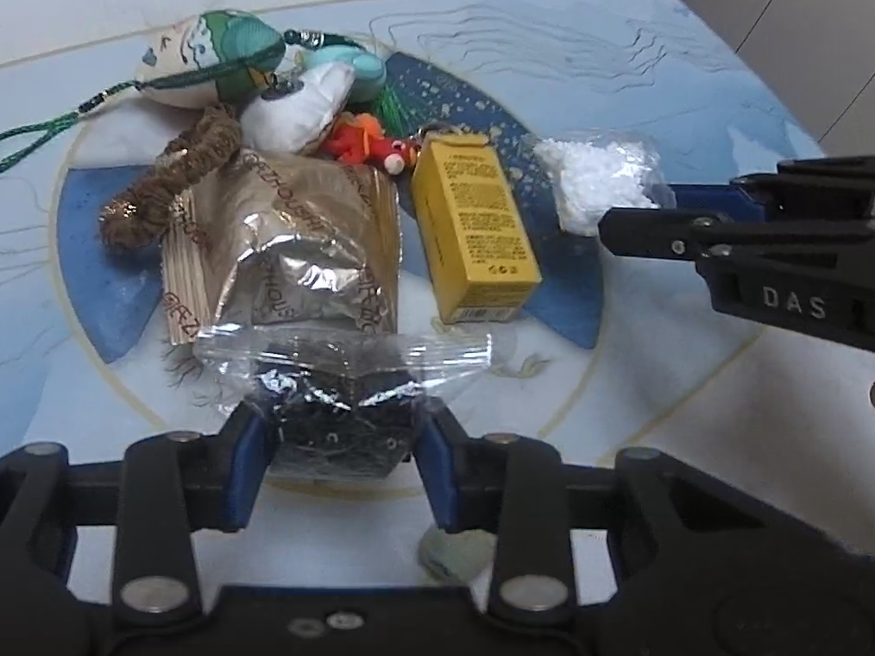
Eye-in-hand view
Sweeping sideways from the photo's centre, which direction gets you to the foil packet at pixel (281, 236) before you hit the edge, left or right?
Left.
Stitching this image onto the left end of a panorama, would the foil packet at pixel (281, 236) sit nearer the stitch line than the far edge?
No.
